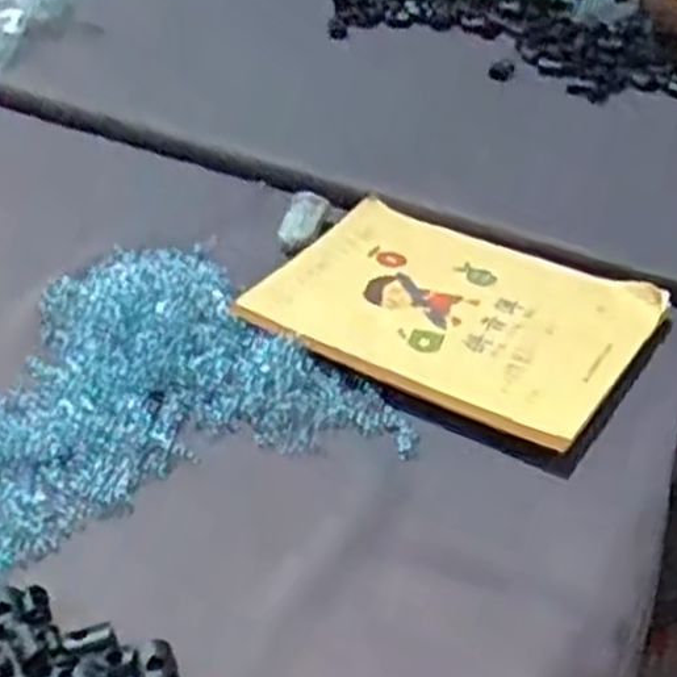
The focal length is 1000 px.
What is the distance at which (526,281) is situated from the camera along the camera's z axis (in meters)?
0.590

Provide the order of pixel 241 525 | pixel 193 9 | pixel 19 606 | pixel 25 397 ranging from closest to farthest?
pixel 19 606
pixel 241 525
pixel 25 397
pixel 193 9

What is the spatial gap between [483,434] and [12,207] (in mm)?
457

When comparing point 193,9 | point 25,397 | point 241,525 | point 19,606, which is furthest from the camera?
point 193,9

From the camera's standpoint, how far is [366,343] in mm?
548

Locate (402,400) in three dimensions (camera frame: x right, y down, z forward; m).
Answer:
(0.034, 0.033, 0.521)

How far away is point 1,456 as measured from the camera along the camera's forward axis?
502 millimetres

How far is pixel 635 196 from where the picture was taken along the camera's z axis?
1232 millimetres

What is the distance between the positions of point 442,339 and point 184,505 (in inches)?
6.51

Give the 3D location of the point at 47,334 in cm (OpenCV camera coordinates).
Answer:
(-16.2, 0.0, 58.9)

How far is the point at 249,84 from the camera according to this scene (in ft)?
4.479

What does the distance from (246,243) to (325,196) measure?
3.49 inches

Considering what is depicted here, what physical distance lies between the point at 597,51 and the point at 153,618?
1.866ft

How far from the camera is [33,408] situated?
0.526m

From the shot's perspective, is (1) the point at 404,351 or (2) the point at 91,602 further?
(1) the point at 404,351

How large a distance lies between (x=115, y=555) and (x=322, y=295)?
0.187 m

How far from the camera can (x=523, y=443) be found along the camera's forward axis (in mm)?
488

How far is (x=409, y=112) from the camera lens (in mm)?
1280

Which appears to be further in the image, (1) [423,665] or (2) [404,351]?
(2) [404,351]

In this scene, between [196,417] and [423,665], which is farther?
[196,417]

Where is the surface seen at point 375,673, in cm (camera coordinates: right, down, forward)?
(1.7, 15.9, 46.0)

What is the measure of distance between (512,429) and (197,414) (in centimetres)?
16.3

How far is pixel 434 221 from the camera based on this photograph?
0.650 m
